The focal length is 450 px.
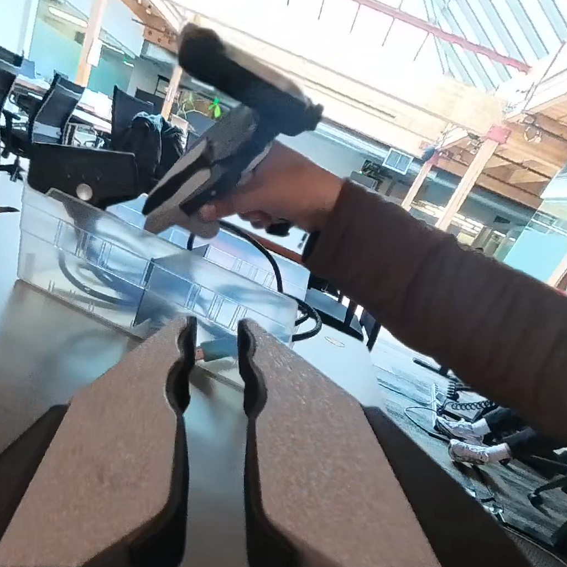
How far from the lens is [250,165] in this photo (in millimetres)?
413

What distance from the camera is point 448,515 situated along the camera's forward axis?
71mm

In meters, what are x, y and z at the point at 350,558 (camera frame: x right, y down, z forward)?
(0.010, 0.041, 0.061)

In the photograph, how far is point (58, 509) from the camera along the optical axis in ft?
0.204

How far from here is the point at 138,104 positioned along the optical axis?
2.219 metres

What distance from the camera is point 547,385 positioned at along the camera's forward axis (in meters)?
0.394

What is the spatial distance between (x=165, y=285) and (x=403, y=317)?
22.6 centimetres

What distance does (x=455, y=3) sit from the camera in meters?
5.638

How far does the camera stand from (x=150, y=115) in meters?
2.137

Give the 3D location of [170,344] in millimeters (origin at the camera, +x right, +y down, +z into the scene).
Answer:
(-30, 16, 110)

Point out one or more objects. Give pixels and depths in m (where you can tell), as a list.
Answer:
- teal-bodied plug [208, 352]: 0.425 m
- clear plastic bin [148, 285]

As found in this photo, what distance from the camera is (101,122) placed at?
4.249m
